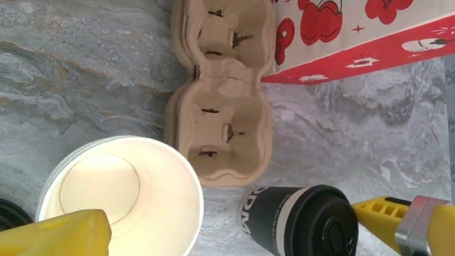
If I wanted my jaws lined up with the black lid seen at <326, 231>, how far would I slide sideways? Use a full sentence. The left/right gap between the gripper fingers and the black lid seen at <326, 231> measures 0.055 m right.
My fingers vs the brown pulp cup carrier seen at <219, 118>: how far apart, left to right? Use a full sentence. The lateral offset of the brown pulp cup carrier from the gripper fingertips is 0.051 m left.
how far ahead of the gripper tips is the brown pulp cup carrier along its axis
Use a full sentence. Looking down the gripper's axis, the fingertips are behind the brown pulp cup carrier by 0.243 m.
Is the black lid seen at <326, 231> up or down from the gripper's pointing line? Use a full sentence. In the tool frame, the vertical direction toward the black lid seen at <326, 231> is down.
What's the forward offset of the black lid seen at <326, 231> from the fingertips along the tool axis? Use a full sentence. The axial distance from the jaws to the black lid seen at <326, 231> is 0.142 m.
